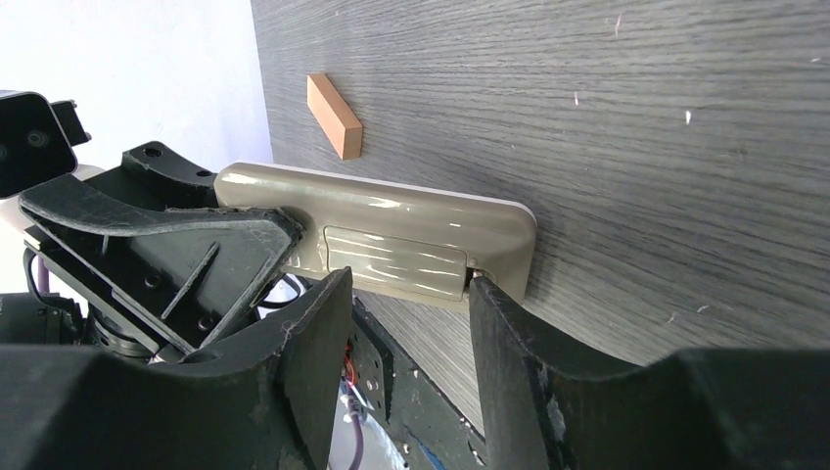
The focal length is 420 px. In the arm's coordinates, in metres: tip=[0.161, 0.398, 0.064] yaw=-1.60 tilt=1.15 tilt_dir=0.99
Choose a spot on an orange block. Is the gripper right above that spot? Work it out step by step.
Orange block: at (336, 117)
Spot straight below the gripper: (438, 276)
Offset right in the image ≈ -0.163 m
Offset up in the image ≈ 0.039 m
Image right, in the arm's axes = (cos(yaw), sin(yaw)) = (cos(-1.60), sin(-1.60)) = (-0.029, -1.000)
Image up, in the arm's axes = (-sin(yaw), cos(yaw)) = (1.000, -0.029)
Move = offset right × image right + offset up × image up = -0.163 × (-0.029, -1.000) + 0.039 × (1.000, -0.029) = (0.044, 0.162) m
Target = tip + move = (0.161, 0.398) + (0.044, 0.162) = (0.205, 0.560) m
Length of the move = √(0.044² + 0.162²) = 0.168 m
Lined up (within 0.02 m)? 0.168 ≥ 0.02, so no
